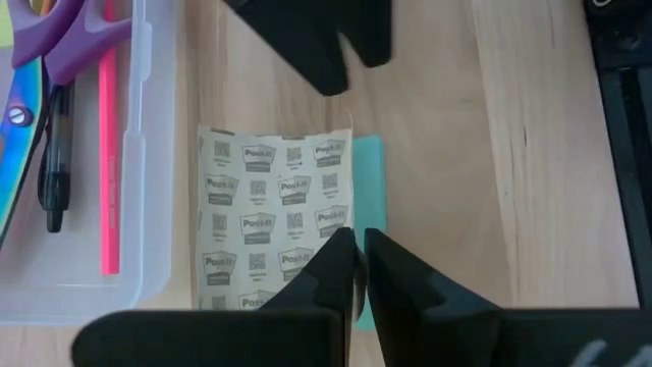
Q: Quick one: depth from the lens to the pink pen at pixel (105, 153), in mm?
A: ~162 mm
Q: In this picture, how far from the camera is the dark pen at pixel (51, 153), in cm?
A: ~16.2 cm
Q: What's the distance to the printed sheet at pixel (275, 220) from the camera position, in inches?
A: ~5.6 in
